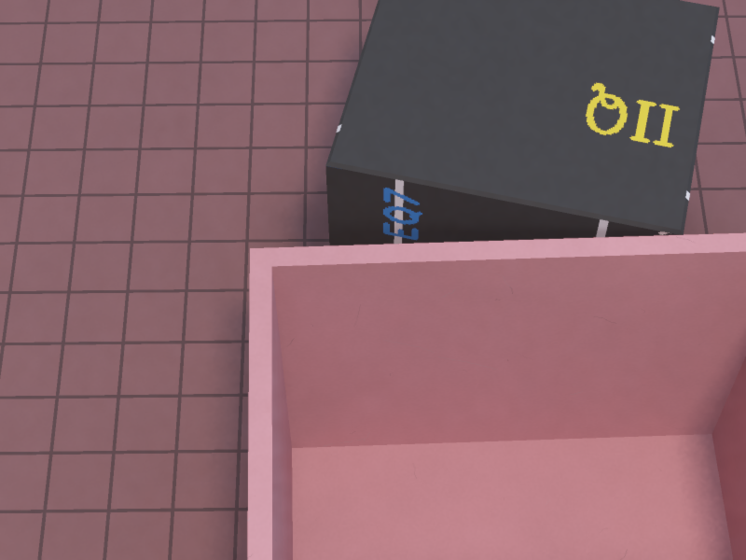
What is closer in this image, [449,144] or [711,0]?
[449,144]

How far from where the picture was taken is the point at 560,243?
1.022ft

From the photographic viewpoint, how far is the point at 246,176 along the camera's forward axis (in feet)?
1.41

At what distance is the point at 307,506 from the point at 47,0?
0.19 m

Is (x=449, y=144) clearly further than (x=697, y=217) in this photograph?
No

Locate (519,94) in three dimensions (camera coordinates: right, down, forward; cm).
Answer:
(3.3, -4.2, 34.2)

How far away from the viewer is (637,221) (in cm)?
32.4

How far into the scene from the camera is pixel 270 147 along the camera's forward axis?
0.44 meters

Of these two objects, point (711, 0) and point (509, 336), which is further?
point (711, 0)

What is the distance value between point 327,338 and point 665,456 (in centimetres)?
10.0

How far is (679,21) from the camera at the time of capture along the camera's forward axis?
1.158 feet

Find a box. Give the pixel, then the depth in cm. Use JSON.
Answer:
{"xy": [520, 121], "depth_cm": 33.8}

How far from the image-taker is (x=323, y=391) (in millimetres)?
357

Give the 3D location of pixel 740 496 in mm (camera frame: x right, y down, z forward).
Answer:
(87, 51, 358)

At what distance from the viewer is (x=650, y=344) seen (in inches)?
13.50

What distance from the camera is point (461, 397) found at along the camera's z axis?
1.187 feet

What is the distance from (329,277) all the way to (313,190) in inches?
4.61

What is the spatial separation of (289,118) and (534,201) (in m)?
0.13
